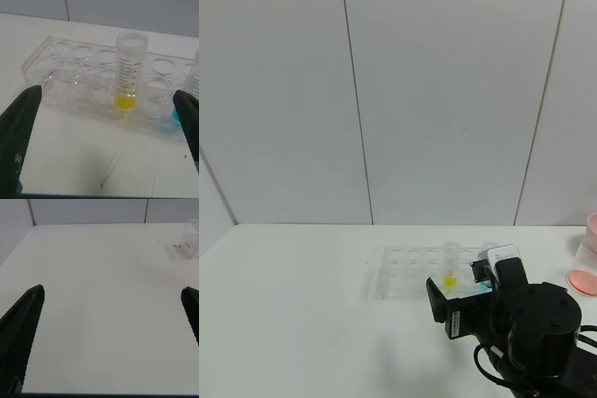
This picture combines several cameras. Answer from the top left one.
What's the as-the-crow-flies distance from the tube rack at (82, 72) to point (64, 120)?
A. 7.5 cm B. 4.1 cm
A
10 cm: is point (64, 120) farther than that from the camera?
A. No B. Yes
B
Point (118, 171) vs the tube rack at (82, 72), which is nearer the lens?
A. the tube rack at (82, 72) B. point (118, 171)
B
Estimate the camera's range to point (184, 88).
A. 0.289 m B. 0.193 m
B
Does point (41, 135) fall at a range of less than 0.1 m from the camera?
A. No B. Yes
A
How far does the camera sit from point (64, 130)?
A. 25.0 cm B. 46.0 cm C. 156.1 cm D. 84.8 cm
A
